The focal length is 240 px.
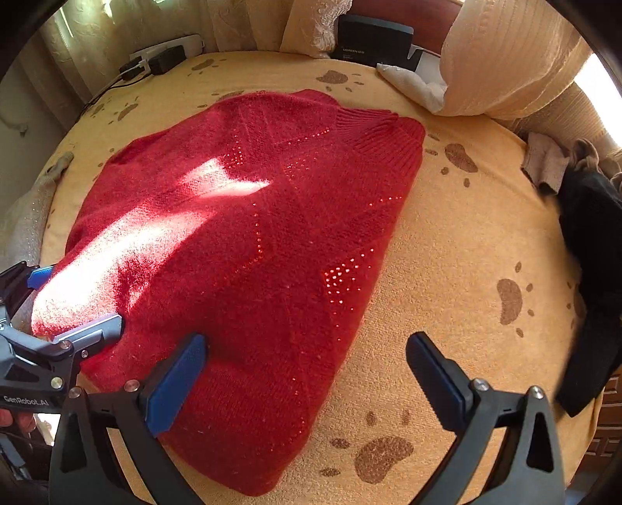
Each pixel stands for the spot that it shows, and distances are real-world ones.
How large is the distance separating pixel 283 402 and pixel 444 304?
12.9 centimetres

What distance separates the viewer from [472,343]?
142 mm

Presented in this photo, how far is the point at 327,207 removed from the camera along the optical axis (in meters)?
0.123

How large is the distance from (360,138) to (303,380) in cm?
16.0

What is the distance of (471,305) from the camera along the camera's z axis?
0.151 metres

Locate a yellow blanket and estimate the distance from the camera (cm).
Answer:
(467, 252), 16.4 cm

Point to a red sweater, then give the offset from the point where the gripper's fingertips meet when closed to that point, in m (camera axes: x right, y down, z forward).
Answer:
(249, 248), offset (-0.028, -0.044, -0.018)

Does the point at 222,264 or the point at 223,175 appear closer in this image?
the point at 222,264

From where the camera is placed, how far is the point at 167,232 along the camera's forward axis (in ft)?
0.382

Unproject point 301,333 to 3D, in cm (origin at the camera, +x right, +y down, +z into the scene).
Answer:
(-0.2, 3.1, 10.4)

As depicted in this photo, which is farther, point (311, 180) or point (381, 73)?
point (381, 73)

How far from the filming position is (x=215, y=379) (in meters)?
0.099

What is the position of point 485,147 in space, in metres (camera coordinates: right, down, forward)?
(0.219, -0.143, 0.204)

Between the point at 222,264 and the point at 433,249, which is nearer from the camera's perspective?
the point at 222,264

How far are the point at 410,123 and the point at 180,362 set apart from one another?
23.6 centimetres

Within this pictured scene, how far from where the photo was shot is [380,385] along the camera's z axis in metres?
0.137

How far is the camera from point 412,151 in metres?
0.158

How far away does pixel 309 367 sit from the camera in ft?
0.334

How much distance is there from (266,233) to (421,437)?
0.171 metres
